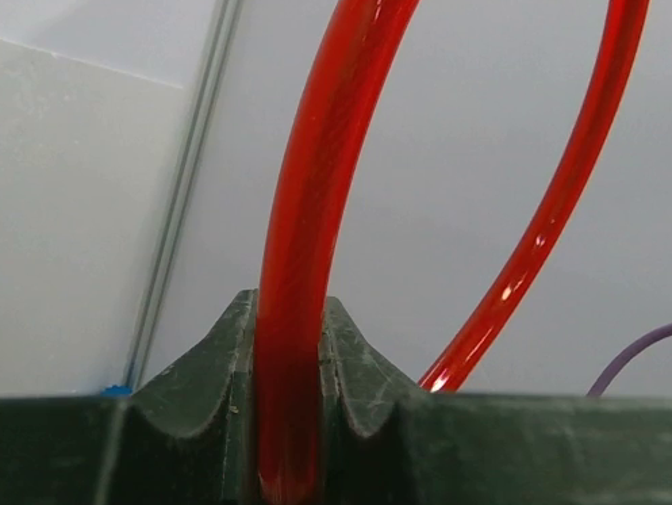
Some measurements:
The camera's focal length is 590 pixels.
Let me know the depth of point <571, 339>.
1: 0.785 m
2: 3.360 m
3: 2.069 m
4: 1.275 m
1

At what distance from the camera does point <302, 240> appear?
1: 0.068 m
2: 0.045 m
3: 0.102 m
3

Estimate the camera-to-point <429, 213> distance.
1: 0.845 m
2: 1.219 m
1

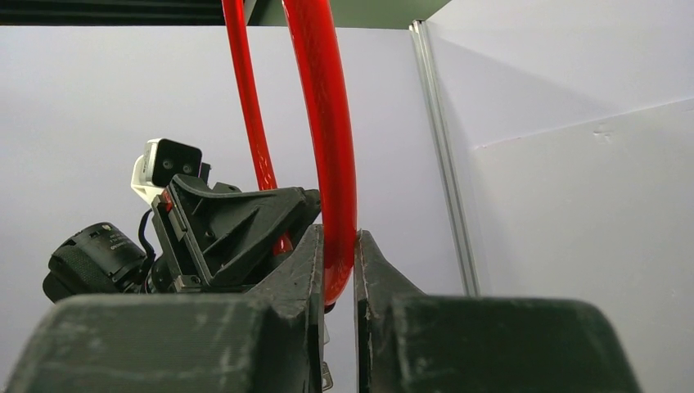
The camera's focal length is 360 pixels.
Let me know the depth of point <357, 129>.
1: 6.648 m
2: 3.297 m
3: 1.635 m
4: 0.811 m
4

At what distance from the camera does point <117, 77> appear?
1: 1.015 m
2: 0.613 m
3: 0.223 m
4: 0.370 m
2

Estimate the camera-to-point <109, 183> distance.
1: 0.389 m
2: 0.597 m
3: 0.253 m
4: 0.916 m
2

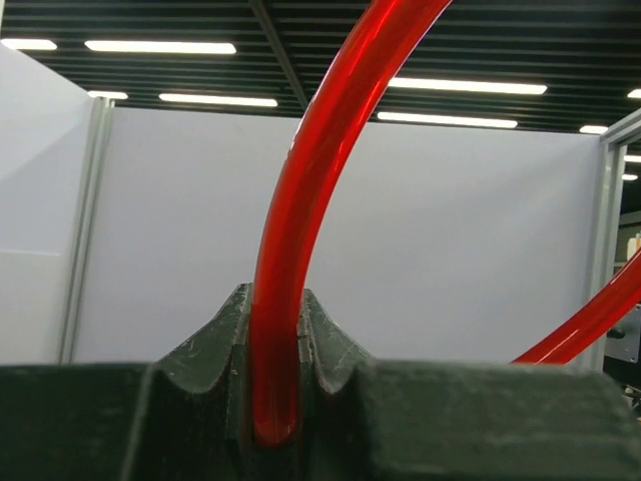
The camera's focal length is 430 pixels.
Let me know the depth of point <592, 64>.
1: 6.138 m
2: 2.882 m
2

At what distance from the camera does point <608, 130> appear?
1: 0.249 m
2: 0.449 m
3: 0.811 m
3

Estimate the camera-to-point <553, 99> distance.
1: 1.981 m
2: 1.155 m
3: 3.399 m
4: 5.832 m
3

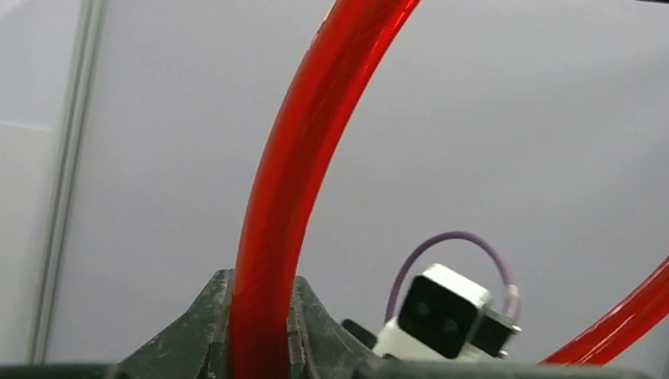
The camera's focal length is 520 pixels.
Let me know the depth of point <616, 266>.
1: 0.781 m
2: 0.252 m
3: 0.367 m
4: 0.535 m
1

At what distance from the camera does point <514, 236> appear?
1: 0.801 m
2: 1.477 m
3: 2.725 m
1

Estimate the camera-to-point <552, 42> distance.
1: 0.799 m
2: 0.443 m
1

